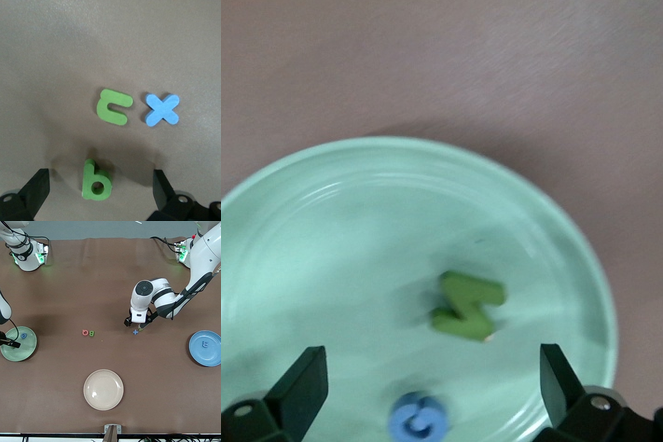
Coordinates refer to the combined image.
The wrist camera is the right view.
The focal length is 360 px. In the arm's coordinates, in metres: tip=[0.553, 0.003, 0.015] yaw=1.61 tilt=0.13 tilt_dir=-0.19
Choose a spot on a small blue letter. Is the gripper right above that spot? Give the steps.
Small blue letter: at (419, 417)
Where the gripper would land: (436, 331)
Offset right in the image ≈ -0.010 m
Offset up in the image ≈ -0.049 m
Image right, in the arm's axes = (cos(yaw), sin(yaw)) = (cos(1.61), sin(1.61)) = (-0.039, 0.999)
Image up, in the arm's axes = (-sin(yaw), cos(yaw)) = (-0.999, -0.039)
Move = offset right × image right + offset up × image up = -0.010 × (-0.039, 0.999) + (-0.049) × (-0.999, -0.039) = (0.049, -0.008) m
Goal = tip + move = (0.553, 0.003) + (0.049, -0.008) = (0.602, -0.005) m
Distance to move = √(0.049² + (-0.008)²) = 0.050 m
Lined up (within 0.02 m)? 0.050 ≥ 0.02, so no
